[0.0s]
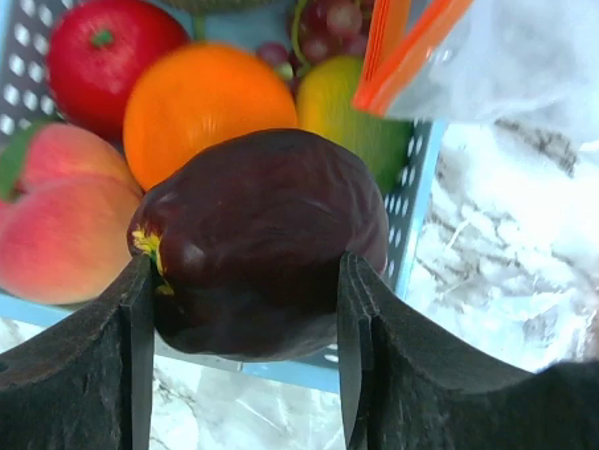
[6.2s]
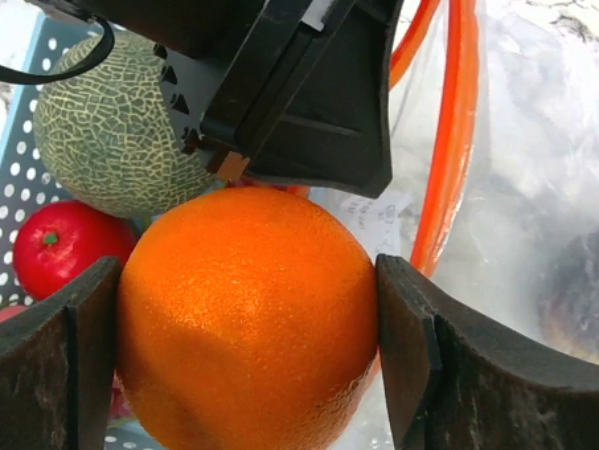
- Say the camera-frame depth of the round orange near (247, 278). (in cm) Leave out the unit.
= 11.5
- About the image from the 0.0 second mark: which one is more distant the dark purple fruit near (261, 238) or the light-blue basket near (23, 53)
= light-blue basket
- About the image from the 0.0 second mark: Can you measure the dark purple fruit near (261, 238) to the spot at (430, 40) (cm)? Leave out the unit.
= 7.4
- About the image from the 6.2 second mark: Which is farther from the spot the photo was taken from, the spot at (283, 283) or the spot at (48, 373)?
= spot at (283, 283)
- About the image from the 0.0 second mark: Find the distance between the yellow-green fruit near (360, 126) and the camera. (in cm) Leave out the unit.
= 24.2
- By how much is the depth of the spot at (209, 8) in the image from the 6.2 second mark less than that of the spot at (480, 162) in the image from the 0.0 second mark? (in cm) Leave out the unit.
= 18.7
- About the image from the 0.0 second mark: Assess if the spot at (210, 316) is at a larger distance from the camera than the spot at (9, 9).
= nope
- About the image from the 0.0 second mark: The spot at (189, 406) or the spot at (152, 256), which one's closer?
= spot at (152, 256)
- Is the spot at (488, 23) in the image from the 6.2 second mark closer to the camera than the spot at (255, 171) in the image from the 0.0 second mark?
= nope
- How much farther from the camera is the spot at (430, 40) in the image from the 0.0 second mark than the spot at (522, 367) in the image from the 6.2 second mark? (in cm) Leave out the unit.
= 7.4
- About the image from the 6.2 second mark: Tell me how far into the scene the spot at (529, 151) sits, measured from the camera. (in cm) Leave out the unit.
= 35.7
